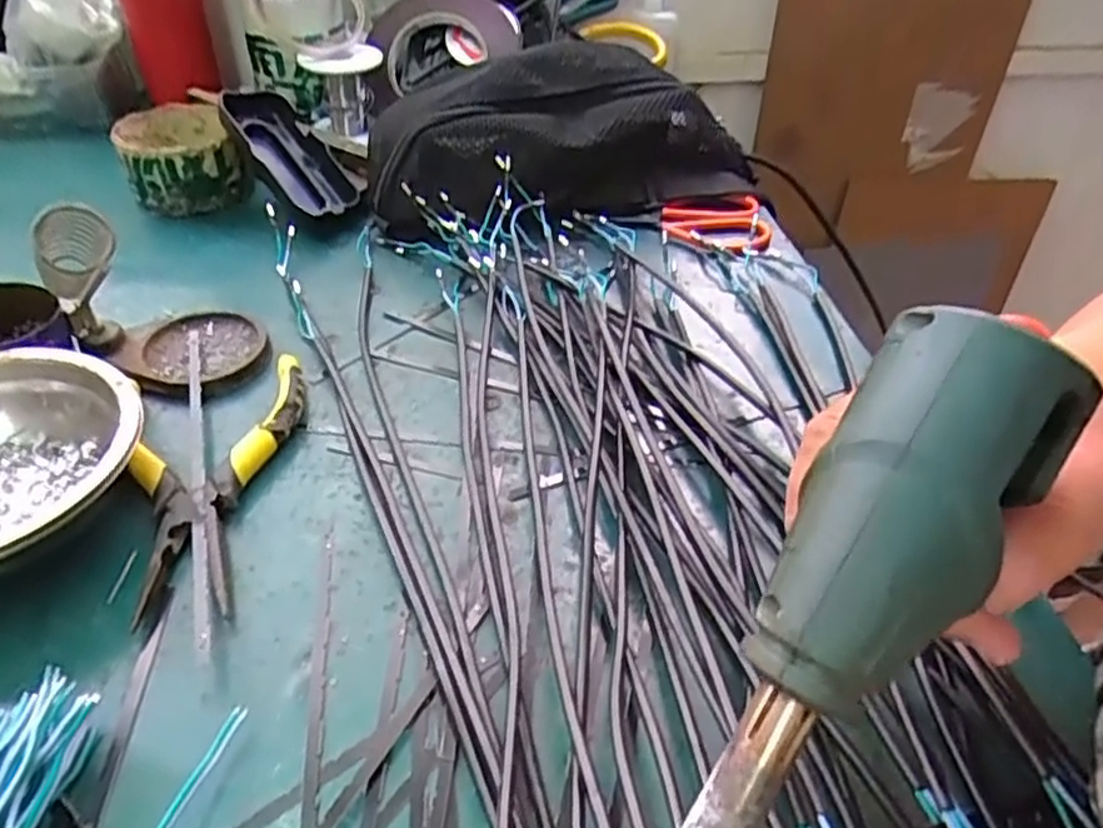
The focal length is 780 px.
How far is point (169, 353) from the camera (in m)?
0.415
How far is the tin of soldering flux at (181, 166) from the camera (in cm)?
53.9
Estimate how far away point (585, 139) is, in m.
0.476
